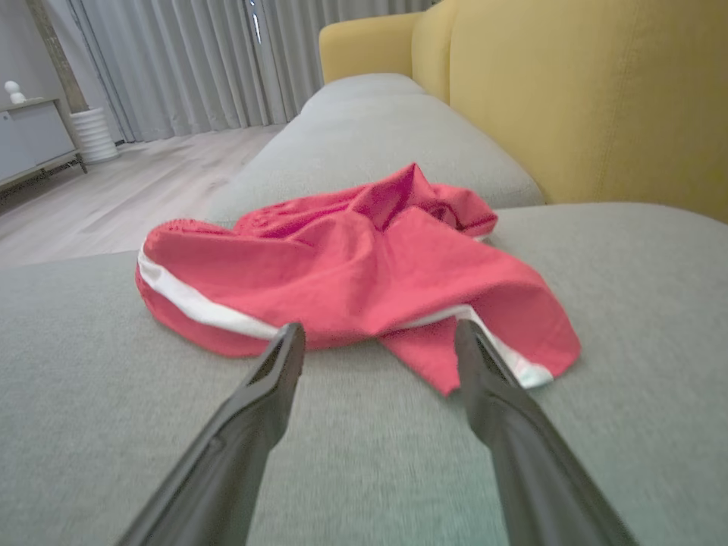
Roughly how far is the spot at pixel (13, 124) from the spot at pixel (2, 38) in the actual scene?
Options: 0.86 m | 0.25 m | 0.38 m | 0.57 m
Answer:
0.86 m
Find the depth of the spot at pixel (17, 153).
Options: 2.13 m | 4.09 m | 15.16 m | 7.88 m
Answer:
2.13 m
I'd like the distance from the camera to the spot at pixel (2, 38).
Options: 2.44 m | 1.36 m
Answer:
2.44 m
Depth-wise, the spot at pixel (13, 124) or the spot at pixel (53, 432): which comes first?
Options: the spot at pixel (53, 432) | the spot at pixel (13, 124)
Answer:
the spot at pixel (53, 432)
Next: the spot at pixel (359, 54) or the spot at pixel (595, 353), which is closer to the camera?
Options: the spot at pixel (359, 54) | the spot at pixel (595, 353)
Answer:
the spot at pixel (595, 353)
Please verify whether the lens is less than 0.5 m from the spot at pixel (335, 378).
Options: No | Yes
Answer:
Yes
